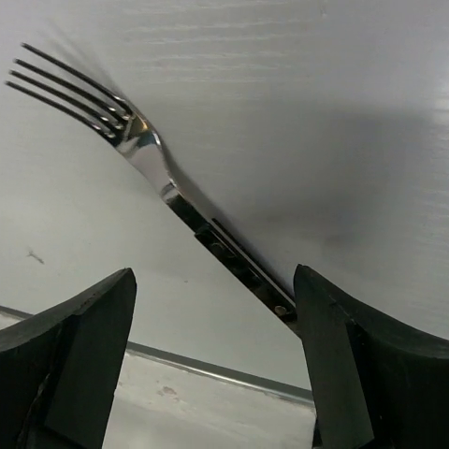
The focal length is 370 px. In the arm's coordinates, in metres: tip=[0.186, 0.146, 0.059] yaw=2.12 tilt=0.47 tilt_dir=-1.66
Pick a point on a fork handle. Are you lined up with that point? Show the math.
Fork handle: pixel (211, 234)
Spot straight below the gripper: (243, 229)
Gap right in the image ≈ -0.012 m
Gap up in the image ≈ -0.001 m
Image right, in the arm's axes = (cos(yaw), sin(yaw)) = (cos(2.12), sin(2.12)) = (-0.522, 0.853)
Image up, in the arm's axes = (-sin(yaw), cos(yaw)) = (-0.853, -0.522)
Move = gap right * image right + gap up * image up = -0.012 * (-0.522, 0.853) + (-0.001) * (-0.853, -0.522) = (0.007, -0.010) m
Goal = tip + move = (0.186, 0.146) + (0.007, -0.010) = (0.193, 0.136) m
Length of the move = sqrt(0.007^2 + (-0.010)^2) = 0.012 m
Lined up (within 0.02 m)? 0.012 < 0.02, so yes
